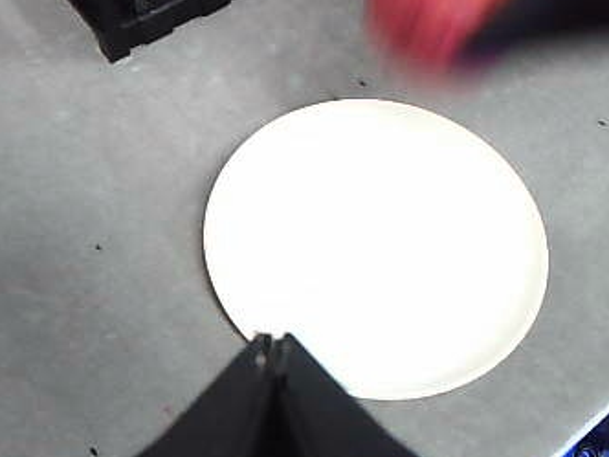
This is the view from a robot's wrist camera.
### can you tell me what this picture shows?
a round white plate sits on a speckled grey surface, with a dark gripper at the bottom, a blurry red and dark object at the top, and part of a black object in the upper left.

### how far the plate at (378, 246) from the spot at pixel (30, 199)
around 21.8 cm

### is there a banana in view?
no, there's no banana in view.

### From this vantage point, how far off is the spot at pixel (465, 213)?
around 52.0 cm

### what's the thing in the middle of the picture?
a round white plate

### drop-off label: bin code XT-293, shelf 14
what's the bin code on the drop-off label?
the bin code is XT-293.

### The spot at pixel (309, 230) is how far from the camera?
around 50.7 cm

